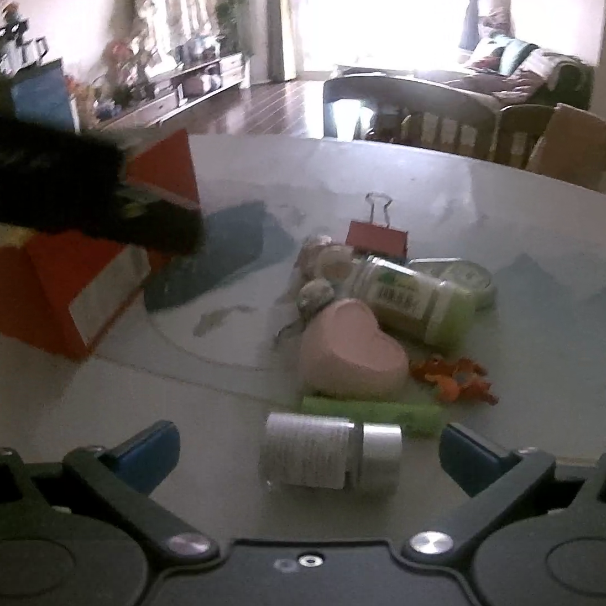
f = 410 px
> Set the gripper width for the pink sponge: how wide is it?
approx. 6.3 centimetres
